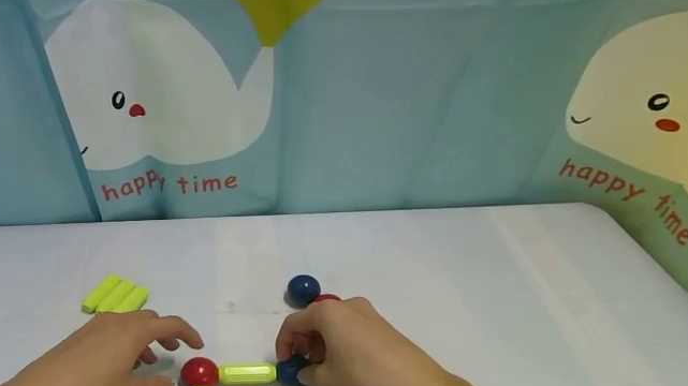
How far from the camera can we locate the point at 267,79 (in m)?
0.54

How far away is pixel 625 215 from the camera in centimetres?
76.8

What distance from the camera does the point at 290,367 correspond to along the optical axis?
44.0 centimetres

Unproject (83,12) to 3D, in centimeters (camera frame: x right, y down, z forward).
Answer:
(-22.6, -17.8, 42.1)

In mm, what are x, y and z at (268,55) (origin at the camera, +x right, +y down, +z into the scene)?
(-76, -153, 519)

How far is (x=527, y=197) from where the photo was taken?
0.79 m

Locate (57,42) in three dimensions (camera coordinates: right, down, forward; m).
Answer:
(-0.248, -0.150, 0.414)

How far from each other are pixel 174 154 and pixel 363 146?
0.737 ft

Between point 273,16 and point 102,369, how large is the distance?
1.236 feet

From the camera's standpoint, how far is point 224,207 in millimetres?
638

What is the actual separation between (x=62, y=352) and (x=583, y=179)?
2.276 feet

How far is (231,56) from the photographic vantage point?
1.671 feet

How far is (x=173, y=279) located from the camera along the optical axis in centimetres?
53.7

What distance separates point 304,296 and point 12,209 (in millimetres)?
376

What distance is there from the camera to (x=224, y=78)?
525 mm

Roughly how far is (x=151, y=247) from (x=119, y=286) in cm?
7.9

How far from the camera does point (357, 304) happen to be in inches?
15.92
